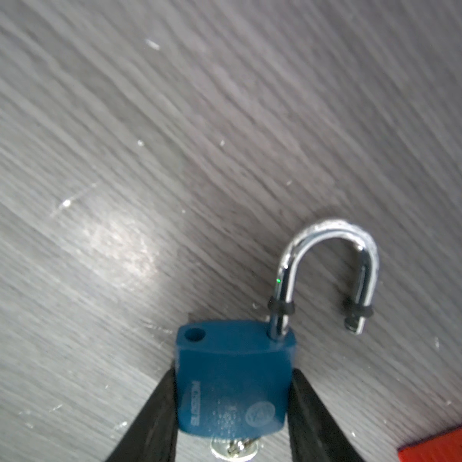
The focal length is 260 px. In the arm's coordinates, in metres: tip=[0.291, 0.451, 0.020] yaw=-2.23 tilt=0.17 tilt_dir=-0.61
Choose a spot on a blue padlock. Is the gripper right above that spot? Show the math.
Blue padlock: pixel (233, 384)
Going straight down, the gripper lands at: (233, 380)
Gap right in the image ≈ -0.001 m
Gap up in the image ≈ 0.012 m
Image right, in the arm's axes = (cos(yaw), sin(yaw)) = (cos(-2.23), sin(-2.23)) = (-0.612, -0.790)
Image up, in the arm's axes = (-sin(yaw), cos(yaw)) = (0.790, -0.612)
Move = gap right × image right + gap up × image up = -0.001 × (-0.612, -0.790) + 0.012 × (0.790, -0.612) = (0.010, -0.007) m
Target = tip + move = (0.291, 0.451) + (0.010, -0.007) = (0.301, 0.444) m
Length of the move = √(0.010² + (-0.007)²) = 0.012 m
Lined up (within 0.02 m)? 0.012 < 0.02, so yes
